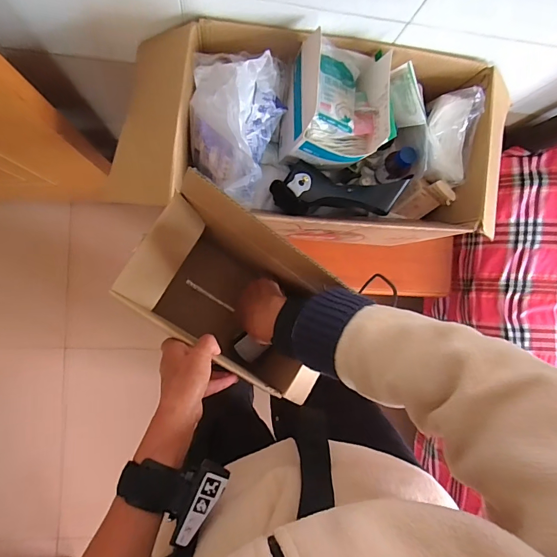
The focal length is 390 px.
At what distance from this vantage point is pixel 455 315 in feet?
2.91

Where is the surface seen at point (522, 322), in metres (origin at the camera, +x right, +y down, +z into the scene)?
(0.486, 0.087, 0.779)

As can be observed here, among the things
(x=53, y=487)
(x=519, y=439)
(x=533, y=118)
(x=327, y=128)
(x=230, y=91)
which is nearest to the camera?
(x=519, y=439)

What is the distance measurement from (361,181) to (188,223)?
0.35 meters

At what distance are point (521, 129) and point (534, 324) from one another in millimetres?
380

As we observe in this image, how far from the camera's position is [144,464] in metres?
0.33

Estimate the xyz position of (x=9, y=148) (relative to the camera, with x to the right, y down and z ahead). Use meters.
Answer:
(-0.451, -0.218, 0.655)

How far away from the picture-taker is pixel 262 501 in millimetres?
355

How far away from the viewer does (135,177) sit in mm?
591

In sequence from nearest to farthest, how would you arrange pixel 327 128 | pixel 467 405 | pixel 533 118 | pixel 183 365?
pixel 467 405 < pixel 183 365 < pixel 327 128 < pixel 533 118

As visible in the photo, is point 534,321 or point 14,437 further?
point 14,437

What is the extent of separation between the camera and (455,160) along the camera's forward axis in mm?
608

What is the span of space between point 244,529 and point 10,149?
684mm

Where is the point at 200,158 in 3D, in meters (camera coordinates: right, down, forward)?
(-0.120, -0.185, 0.604)

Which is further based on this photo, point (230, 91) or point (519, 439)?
point (230, 91)

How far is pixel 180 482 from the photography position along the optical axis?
0.35 m

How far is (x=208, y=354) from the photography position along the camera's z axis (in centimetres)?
41.1

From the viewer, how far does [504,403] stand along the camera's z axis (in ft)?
0.80

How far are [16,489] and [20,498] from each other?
0.084 feet

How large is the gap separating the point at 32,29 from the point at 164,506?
64.7cm

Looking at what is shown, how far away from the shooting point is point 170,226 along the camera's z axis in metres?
0.44

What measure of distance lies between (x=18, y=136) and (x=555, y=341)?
1.03m
